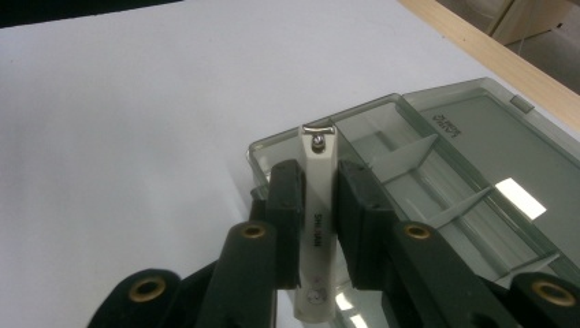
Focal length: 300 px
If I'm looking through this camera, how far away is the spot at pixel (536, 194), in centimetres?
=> Its depth is about 23.5 cm.
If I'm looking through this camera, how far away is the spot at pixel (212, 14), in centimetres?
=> Its depth is about 36.3 cm.
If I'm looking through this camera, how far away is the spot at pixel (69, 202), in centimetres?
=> Its depth is about 21.1 cm.
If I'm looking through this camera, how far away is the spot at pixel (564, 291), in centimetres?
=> Its depth is about 5.4 cm.
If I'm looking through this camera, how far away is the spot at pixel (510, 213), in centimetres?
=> Its depth is about 18.2 cm.
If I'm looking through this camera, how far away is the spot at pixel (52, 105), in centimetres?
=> Its depth is about 26.4 cm.
